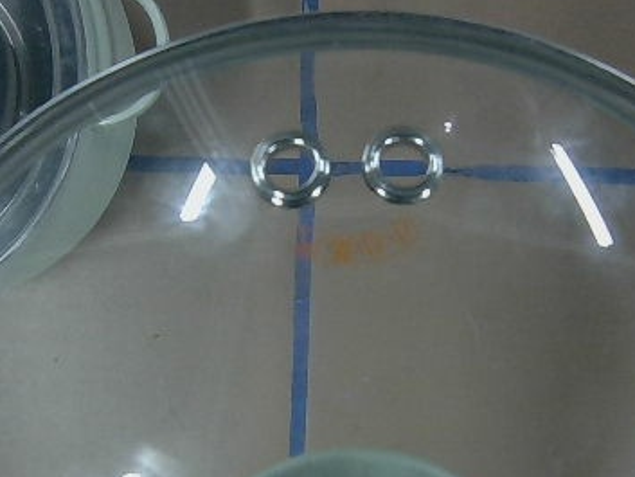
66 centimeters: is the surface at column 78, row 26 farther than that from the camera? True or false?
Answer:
false
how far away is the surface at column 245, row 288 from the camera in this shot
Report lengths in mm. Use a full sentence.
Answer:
The range from the camera to the surface at column 245, row 288 is 525 millimeters.
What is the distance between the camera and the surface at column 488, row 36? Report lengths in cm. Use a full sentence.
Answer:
The surface at column 488, row 36 appears at a camera distance of 19.2 centimeters.
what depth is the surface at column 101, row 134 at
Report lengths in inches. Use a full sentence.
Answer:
From the lens, the surface at column 101, row 134 is about 16.3 inches away.
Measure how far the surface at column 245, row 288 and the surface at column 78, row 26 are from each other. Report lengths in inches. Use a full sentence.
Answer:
Taking depth into account, the surface at column 245, row 288 and the surface at column 78, row 26 are 7.8 inches apart.
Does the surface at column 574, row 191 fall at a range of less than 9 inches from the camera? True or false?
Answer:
false
